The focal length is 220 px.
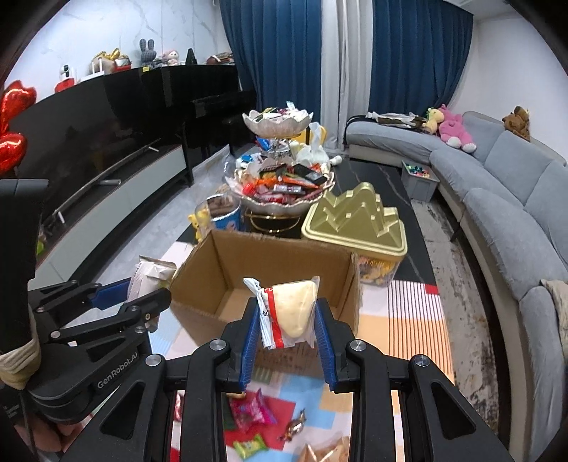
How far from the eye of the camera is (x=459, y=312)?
758mm

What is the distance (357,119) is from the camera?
1834 mm

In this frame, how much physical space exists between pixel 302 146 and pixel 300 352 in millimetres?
838

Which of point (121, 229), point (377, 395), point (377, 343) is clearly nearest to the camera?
point (377, 395)

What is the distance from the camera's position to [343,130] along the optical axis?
2.234 metres

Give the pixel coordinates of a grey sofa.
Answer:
[515,199]

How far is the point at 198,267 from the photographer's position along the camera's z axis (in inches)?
12.48

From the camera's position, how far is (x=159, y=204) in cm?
154.6

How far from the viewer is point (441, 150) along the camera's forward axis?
1321mm

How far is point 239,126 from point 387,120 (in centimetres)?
143.1

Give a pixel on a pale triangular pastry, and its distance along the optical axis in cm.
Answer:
(293, 309), 11.4 cm

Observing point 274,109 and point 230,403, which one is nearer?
point 230,403

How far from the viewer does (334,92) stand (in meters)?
1.976

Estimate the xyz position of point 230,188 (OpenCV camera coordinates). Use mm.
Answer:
(-136, -135, 503)

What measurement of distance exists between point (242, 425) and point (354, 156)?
1.925 metres

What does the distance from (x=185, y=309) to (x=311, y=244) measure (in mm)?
190

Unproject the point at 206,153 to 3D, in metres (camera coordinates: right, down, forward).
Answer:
(-0.803, -0.900, 1.928)

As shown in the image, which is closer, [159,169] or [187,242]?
[187,242]

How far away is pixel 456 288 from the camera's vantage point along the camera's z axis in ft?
2.820
